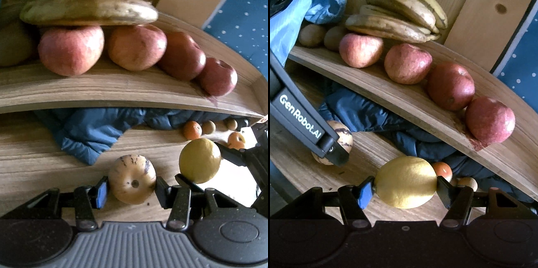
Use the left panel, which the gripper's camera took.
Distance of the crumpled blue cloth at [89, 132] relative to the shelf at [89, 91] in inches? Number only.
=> 1.8
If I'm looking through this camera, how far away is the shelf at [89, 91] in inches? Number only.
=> 5.6
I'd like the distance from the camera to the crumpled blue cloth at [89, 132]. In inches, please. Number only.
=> 6.3
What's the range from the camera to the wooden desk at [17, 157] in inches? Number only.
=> 5.7
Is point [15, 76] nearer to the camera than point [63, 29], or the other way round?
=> point [63, 29]
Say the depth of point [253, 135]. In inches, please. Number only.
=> 14.4
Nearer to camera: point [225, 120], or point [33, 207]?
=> point [33, 207]
